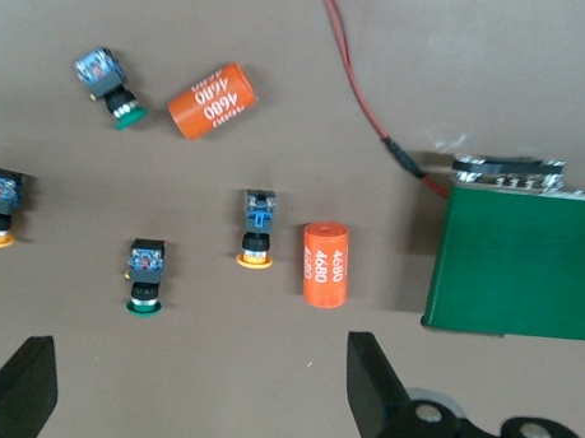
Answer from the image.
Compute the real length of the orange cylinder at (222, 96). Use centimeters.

7.9 cm

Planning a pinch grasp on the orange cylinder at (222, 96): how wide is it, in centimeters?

4.4 cm

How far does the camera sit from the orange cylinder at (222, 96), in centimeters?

46.8 cm

